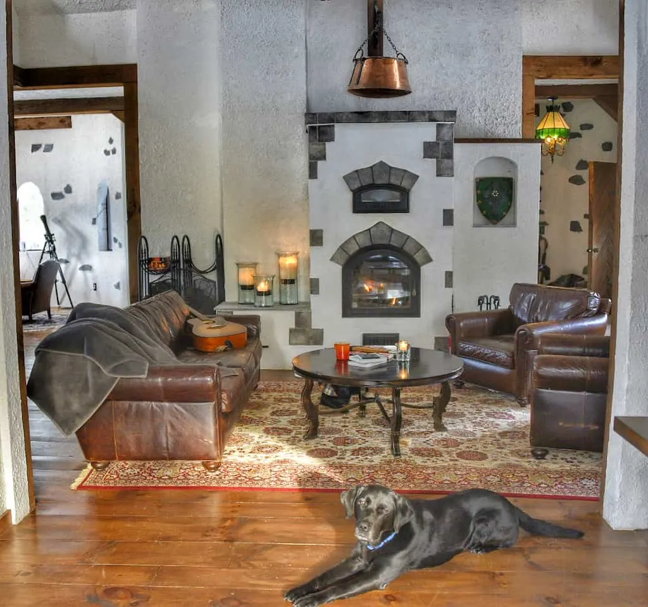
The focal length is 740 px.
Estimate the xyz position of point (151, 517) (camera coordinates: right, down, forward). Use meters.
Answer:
(-0.76, 0.95, 3.26)

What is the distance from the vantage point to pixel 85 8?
7344 millimetres

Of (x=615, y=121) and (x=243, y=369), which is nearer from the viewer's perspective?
(x=243, y=369)

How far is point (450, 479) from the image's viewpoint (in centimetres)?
366

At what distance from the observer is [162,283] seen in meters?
7.17

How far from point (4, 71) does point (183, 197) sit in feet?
13.4

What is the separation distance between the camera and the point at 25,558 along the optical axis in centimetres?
288

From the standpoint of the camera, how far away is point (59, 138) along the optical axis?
11.2 m

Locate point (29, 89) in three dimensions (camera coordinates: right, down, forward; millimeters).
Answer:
(-3071, -2233, 7684)

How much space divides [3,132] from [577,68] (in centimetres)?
582

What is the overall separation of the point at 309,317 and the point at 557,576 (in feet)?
13.3

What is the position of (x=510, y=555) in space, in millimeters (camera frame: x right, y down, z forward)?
(727, 977, 2863)

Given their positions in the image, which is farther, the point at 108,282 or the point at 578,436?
the point at 108,282

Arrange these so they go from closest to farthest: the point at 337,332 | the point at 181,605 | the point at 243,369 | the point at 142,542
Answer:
the point at 181,605
the point at 142,542
the point at 243,369
the point at 337,332

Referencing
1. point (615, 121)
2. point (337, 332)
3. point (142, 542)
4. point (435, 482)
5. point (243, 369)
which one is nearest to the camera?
point (142, 542)

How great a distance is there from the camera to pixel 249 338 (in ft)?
18.2

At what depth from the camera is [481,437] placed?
14.4ft

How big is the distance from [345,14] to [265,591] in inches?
224

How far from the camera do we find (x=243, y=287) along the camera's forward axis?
22.2ft

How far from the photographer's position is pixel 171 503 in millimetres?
3416

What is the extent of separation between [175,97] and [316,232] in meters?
2.03

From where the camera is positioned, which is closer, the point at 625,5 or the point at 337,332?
the point at 625,5

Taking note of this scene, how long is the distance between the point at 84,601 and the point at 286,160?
492cm
